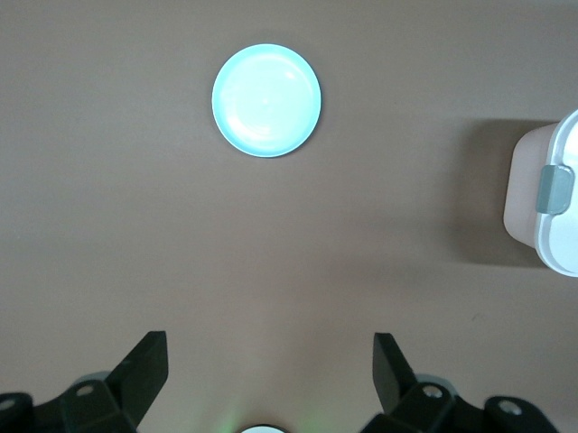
What does the light blue plate measure across? [cm]
=> It measures about 18.5 cm.
How far from the camera would you say the white lidded box is? [cm]
=> About 46.2 cm.
Where along the depth axis is the light blue plate, counting from the camera? [cm]
=> Its depth is about 59.8 cm.
Could you tell me how far apart the light blue plate at (267, 99) and the white lidded box at (551, 153) really are? [cm]
=> It comes to 42.7 cm.
